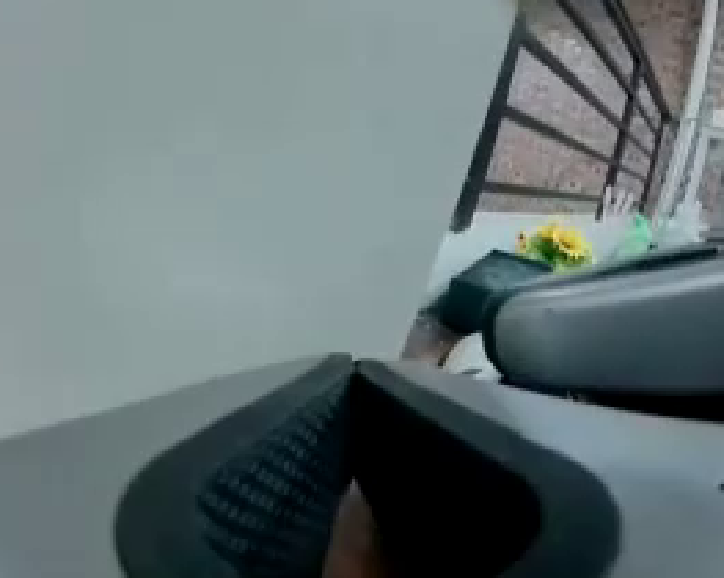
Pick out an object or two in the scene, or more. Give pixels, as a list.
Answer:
- bin wall (240, 56)

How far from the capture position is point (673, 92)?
3266 mm

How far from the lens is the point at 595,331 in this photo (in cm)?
8.6

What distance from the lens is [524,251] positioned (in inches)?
43.09

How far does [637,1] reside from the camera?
10.502 ft

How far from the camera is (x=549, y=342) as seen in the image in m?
0.095

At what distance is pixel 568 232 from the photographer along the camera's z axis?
3.571 feet

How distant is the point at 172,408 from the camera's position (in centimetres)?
8.8
